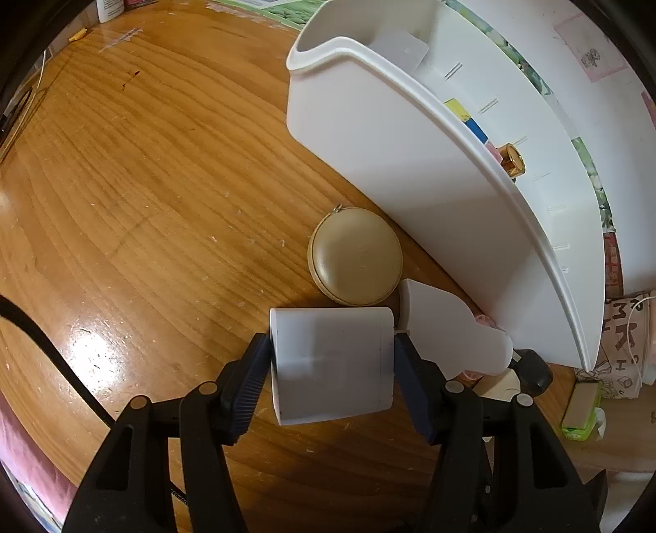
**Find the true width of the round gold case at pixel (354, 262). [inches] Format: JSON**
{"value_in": 2.1}

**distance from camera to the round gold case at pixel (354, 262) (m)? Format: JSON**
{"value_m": 0.127}

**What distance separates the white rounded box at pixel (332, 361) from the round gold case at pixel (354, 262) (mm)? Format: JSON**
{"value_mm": 51}

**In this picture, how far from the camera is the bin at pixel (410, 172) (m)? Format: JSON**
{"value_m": 0.108}

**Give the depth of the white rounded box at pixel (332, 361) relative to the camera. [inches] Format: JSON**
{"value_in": 4.0}

